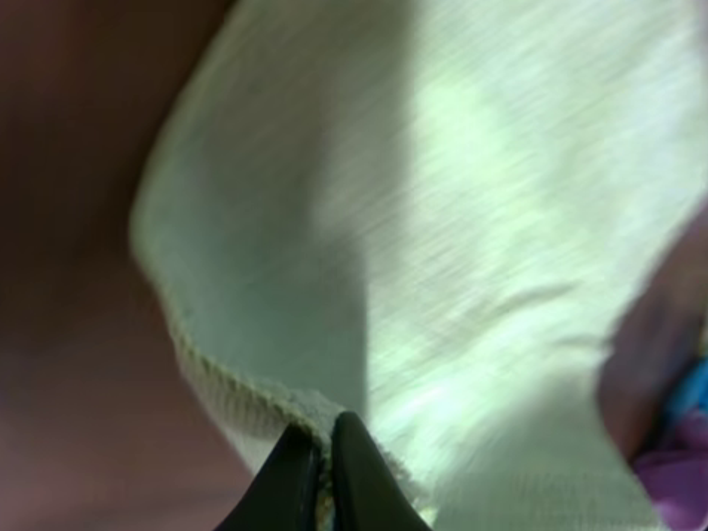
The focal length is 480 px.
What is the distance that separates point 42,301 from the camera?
0.100m

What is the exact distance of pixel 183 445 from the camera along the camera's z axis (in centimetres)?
13.7

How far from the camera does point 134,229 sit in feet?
0.349

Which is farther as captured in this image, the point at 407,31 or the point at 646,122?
the point at 646,122

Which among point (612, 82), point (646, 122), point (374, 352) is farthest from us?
point (646, 122)

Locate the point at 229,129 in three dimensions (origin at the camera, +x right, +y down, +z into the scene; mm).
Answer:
(-30, -32, 113)

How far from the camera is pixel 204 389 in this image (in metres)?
0.127

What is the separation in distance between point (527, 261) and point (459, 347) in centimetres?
5.1

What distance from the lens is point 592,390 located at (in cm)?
34.5

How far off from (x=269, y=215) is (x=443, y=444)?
0.514 ft

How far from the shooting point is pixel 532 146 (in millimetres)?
195

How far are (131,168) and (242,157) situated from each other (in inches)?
1.07

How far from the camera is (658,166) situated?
0.279m

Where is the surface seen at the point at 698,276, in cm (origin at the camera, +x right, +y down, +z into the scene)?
(28.5, 0.9, 41.6)

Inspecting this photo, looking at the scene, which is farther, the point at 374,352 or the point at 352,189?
the point at 374,352

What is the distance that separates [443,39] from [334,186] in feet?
0.184

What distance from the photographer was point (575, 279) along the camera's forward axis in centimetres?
25.9

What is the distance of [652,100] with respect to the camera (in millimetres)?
248

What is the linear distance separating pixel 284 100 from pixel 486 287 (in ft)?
0.405

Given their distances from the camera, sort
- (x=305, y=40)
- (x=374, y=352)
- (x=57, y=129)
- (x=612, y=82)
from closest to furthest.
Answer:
(x=57, y=129)
(x=305, y=40)
(x=374, y=352)
(x=612, y=82)

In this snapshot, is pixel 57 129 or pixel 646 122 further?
pixel 646 122

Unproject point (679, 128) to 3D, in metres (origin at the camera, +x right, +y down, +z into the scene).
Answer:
(0.182, -0.077, 0.281)

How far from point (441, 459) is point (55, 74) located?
8.72 inches
